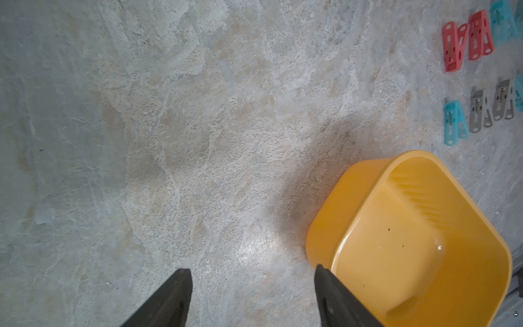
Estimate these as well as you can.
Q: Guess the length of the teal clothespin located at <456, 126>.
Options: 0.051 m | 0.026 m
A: 0.051 m
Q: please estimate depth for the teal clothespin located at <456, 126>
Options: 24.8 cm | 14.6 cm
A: 24.8 cm
